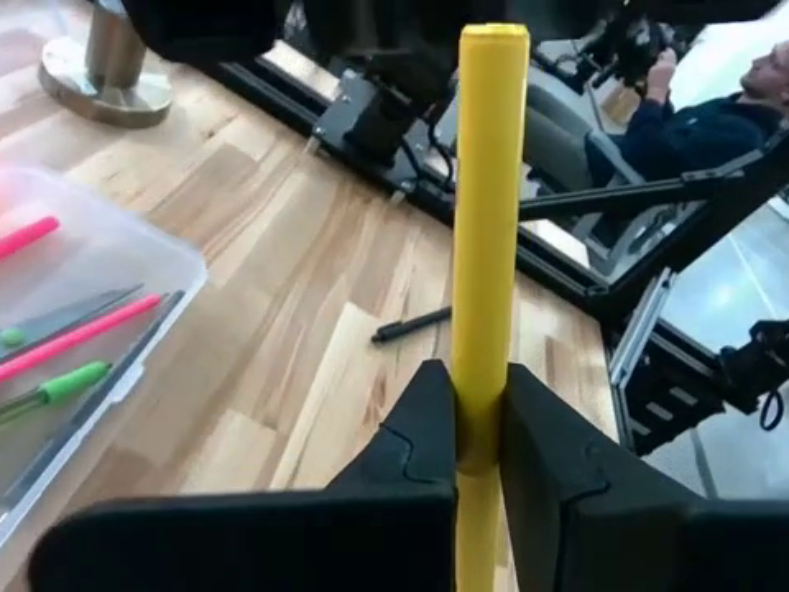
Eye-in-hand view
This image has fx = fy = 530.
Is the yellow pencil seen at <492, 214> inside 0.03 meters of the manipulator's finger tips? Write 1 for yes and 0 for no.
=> 0
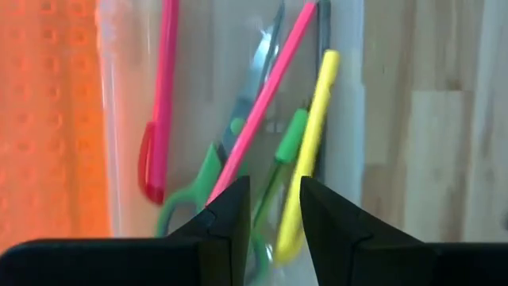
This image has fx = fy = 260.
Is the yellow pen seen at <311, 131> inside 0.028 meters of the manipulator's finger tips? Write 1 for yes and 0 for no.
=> 0
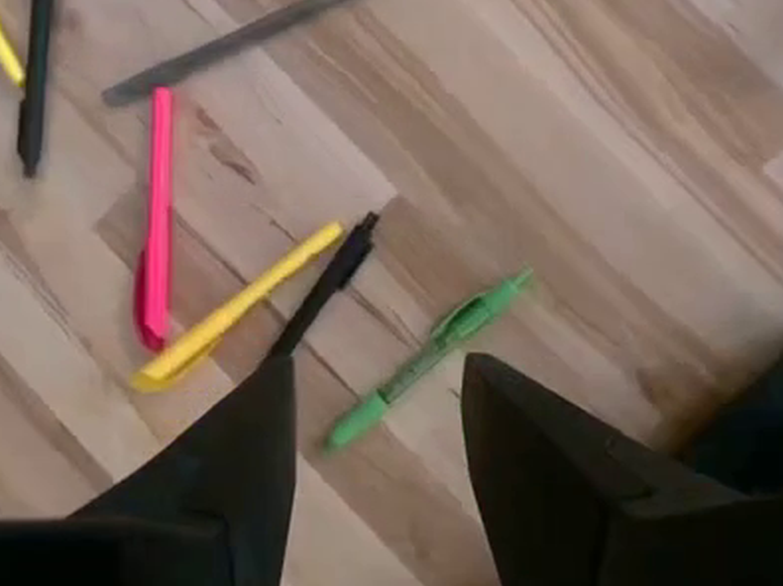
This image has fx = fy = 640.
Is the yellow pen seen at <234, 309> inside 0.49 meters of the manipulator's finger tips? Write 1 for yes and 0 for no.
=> 1
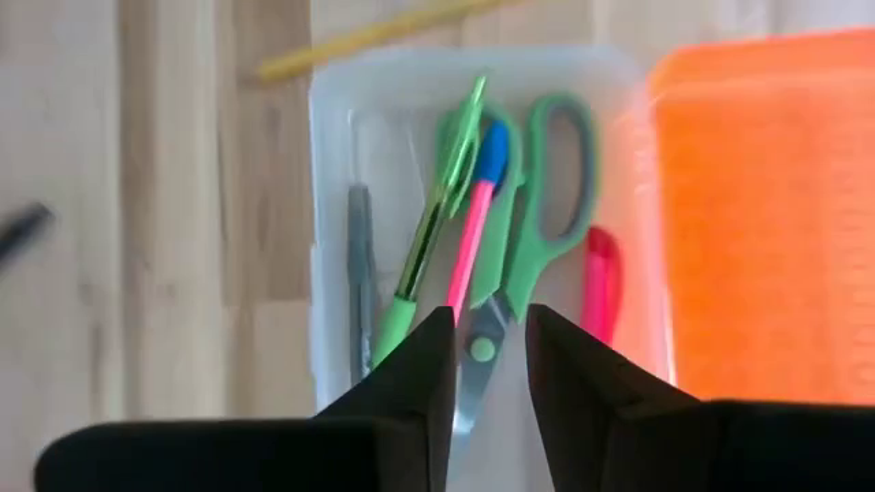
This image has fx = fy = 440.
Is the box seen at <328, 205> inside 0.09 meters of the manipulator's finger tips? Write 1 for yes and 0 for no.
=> 0
